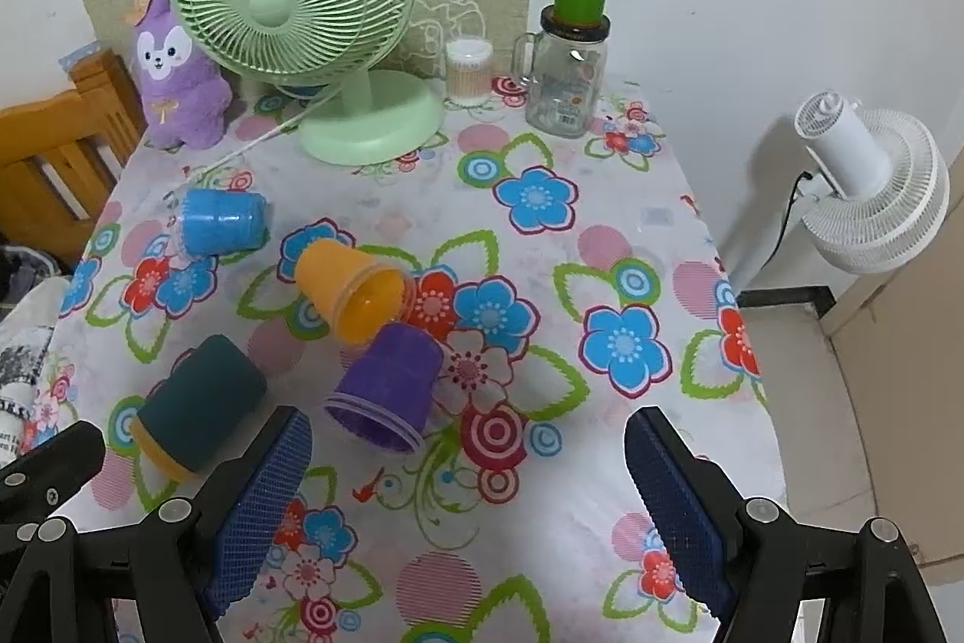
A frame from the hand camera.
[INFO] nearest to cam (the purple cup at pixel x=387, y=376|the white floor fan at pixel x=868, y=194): the purple cup
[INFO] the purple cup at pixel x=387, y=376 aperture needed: 6 cm
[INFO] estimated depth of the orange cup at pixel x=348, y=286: 32 cm
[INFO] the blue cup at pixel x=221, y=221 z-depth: 39 cm
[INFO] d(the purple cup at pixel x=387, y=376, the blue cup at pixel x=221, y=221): 23 cm
